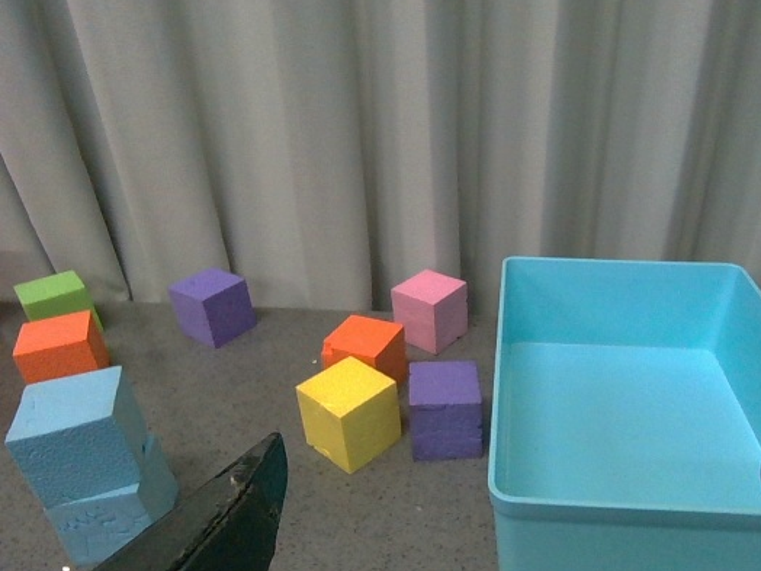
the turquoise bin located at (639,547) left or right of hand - right
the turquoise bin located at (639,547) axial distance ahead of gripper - 5.8 inches
